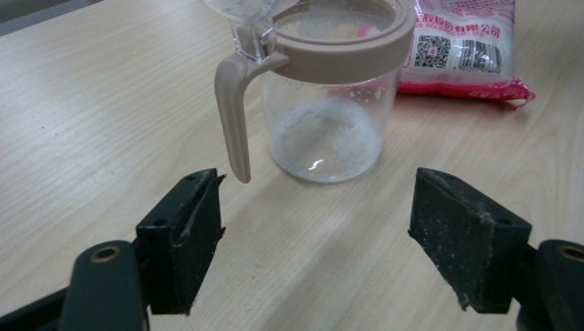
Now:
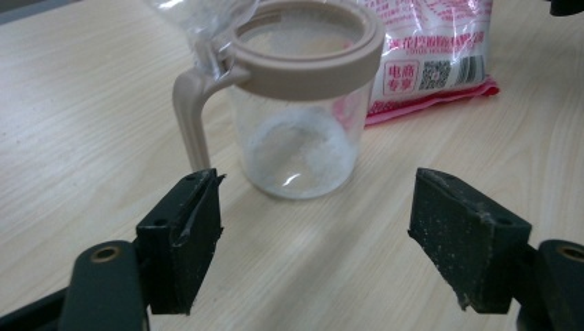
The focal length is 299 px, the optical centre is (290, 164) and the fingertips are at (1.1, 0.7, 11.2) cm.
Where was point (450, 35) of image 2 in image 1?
[477, 25]
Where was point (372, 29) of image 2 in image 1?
[403, 13]
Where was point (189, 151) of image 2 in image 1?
[227, 136]
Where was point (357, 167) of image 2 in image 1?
[383, 152]
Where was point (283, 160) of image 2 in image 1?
[309, 146]
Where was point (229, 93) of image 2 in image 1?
[263, 79]
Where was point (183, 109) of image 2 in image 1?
[225, 94]
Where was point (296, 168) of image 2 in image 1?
[323, 154]
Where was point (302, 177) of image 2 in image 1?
[329, 162]
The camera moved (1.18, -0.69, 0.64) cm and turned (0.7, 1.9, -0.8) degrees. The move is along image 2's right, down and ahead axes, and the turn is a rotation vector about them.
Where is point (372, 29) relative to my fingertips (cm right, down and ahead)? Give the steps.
Match in image 1: (403, 13)
Lens distortion: small
Without the rotation = (403, 13) rotated by (-0.7, -1.9, 0.8) degrees = (393, 21)
Parallax in x = 393 - 372 = 21 px
Pixels from centre = 393 - 290 = 103 px
Depth = (focal length · move right - pixels from centre · move ahead) / parallax = (299 · 1.18 - 103 · 0.64) / 21 = (352.82 - 65.92) / 21 = 286.9 / 21 = 13.7 cm
Right of the camera = (x - centre x) · depth / focal length = (372 - 290) · 13.7 / 299 = 3.8 cm
Down from the camera = (y - centre y) · depth / focal length = (29 - 164) · 13.7 / 299 = -6.2 cm
Offset = (right, down, depth) - fingertips = (3.8, -6.2, 13.7) - (1.1, 0.7, 11.2) = (2.7, -6.9, 2.5) cm
Between the fingers? no
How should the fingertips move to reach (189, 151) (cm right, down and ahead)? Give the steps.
Match in image 1: (227, 136)
Lens distortion: small
Without the rotation = (227, 136) rotated by (-0.7, -1.9, 0.8) degrees = (217, 139)
Parallax in x = 217 - 189 = 28 px
Pixels from centre = 217 - 290 = -73 px
Depth = (focal length · move right - pixels from centre · move ahead) / parallax = (299 · 1.18 - (-73) · 0.64) / 28 = (352.82 - (-46.72)) / 28 = 399.54 / 28 = 14.3 cm
Right of the camera = (x - centre x) · depth / focal length = (189 - 290) · 14.3 / 299 = -4.8 cm
Down from the camera = (y - centre y) · depth / focal length = (151 - 164) · 14.3 / 299 = -0.6 cm
Offset = (right, down, depth) - fingertips = (-4.8, -0.6, 14.3) - (1.1, 0.7, 11.2) = (-5.9, -1.3, 3.1) cm
Between the fingers? no
